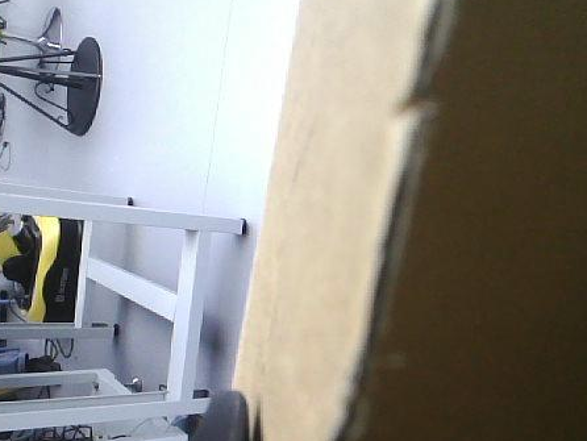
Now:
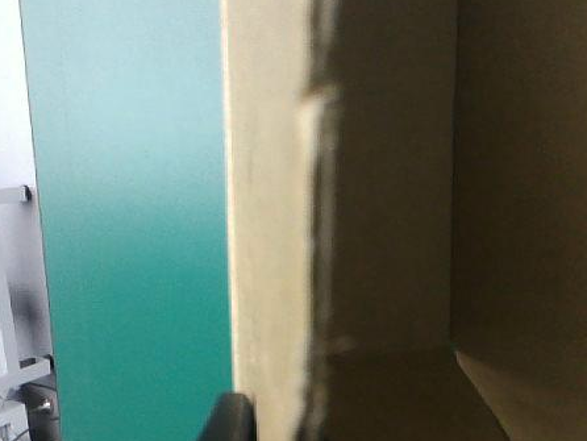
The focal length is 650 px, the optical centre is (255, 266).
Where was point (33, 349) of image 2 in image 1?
[209, 381]
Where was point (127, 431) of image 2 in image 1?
out of view
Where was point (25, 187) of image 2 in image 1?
[243, 221]
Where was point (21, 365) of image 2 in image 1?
[194, 395]
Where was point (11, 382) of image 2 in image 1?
[180, 409]
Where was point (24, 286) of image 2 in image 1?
[217, 316]
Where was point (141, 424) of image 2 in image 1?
out of view
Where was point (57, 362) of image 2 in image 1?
out of view
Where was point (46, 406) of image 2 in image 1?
out of view
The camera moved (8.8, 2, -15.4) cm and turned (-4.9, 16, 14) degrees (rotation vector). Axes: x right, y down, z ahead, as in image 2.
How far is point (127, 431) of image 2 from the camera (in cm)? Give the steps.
Same point in image 1: out of view, so can't triangulate
Depth ≈ 54.0 cm
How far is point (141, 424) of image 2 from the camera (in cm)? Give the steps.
Same point in image 1: out of view, so can't triangulate
Depth ≈ 52.6 cm
